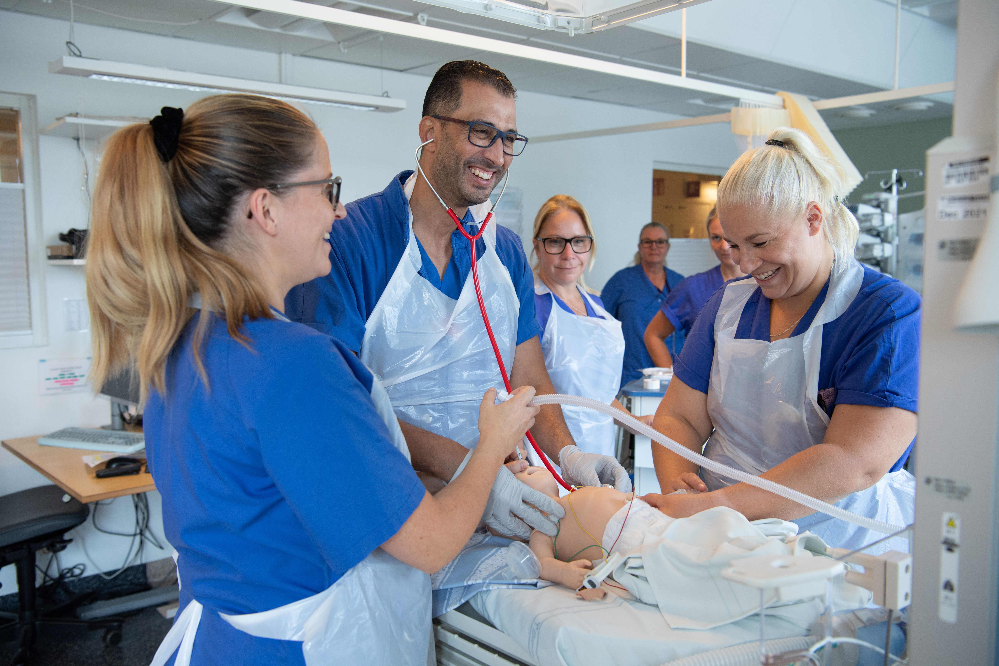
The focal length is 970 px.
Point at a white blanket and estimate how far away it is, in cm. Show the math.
Position in the image: (701, 561)
Edges: (623, 561), (869, 593)
Apparent size = sqrt((869 - 623)**2 + (593 - 561)**2) = 248 px
Real size ~ 32.3 cm
Depth = focal length * real size / apparent size = 970 * 32.3 / 248 = 126.3 cm
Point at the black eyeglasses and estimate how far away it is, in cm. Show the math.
Position in the image: (490, 136)
Edges: (431, 116), (524, 147)
Apparent size = sqrt((524 - 431)**2 + (147 - 116)**2) = 98 px
Real size ~ 17.1 cm
Depth = focal length * real size / apparent size = 970 * 17.1 / 98 = 169.3 cm
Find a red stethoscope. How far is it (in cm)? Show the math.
Position in the image: (480, 298)
Edges: (430, 142), (567, 489)
Apparent size = sqrt((567 - 430)**2 + (489 - 142)**2) = 373 px
Real size ~ 63.7 cm
Depth = focal length * real size / apparent size = 970 * 63.7 / 373 = 165.7 cm
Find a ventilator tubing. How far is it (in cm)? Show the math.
Position in the image: (716, 465)
Edges: (536, 396), (896, 531)
Apparent size = sqrt((896 - 536)**2 + (531 - 396)**2) = 384 px
Real size ~ 53.4 cm
Depth = focal length * real size / apparent size = 970 * 53.4 / 384 = 134.9 cm
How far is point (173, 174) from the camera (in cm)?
115.2
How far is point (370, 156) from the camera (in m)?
3.886
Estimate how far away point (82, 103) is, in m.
3.068
